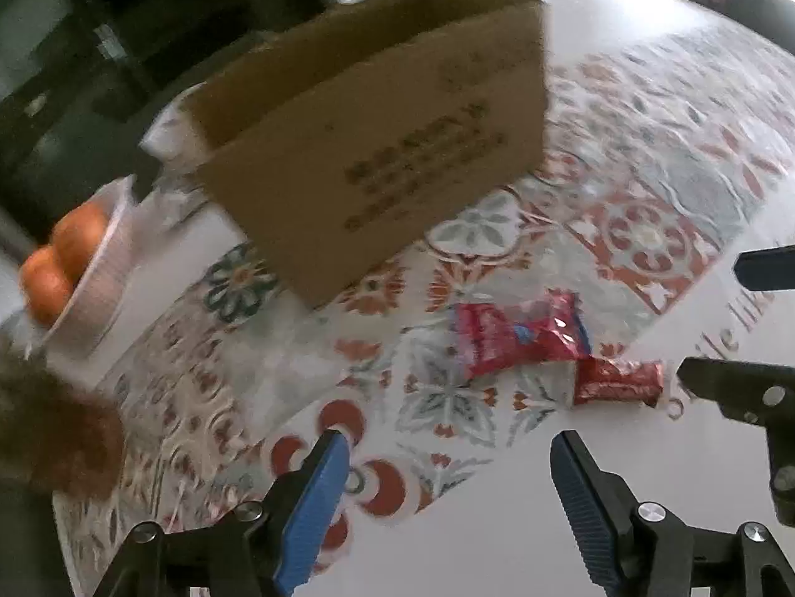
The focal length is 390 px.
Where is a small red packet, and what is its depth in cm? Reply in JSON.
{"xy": [497, 338], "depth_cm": 22.0}
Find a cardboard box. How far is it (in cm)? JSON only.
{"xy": [354, 131], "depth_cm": 17.9}
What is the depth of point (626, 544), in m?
0.067
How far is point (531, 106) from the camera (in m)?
0.236
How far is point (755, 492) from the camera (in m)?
0.172
